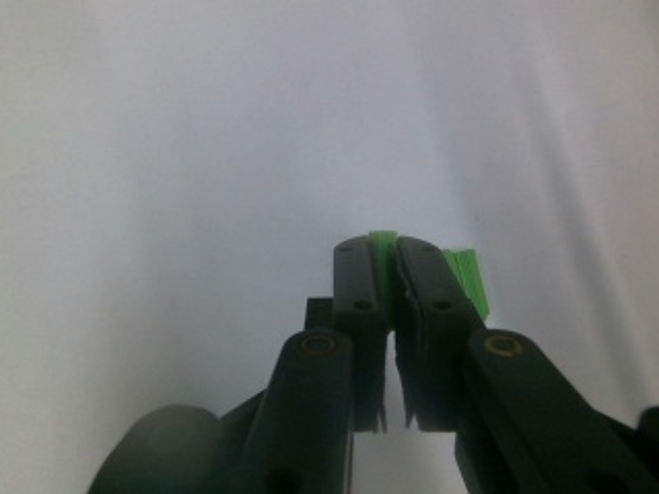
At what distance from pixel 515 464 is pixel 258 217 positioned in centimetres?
13.2

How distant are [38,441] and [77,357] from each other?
3.3cm

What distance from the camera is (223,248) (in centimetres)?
16.8

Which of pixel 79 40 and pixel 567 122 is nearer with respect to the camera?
pixel 567 122

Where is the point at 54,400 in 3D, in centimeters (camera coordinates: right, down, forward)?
(-10.2, 5.7, 16.9)

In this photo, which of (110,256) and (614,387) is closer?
(614,387)

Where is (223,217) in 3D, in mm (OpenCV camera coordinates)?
(-40, -11, 170)

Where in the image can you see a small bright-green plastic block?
[382,239]

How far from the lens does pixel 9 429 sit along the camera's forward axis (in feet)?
0.554

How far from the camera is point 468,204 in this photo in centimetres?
16.1

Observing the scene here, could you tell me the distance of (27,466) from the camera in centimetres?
16.6

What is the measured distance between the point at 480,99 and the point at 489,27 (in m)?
0.029

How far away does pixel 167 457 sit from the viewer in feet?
0.168

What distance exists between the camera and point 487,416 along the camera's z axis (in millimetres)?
60

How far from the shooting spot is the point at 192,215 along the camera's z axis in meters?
0.171

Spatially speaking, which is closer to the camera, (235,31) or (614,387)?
(614,387)

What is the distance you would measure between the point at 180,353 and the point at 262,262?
4.5 centimetres

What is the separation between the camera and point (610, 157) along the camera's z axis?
0.157m
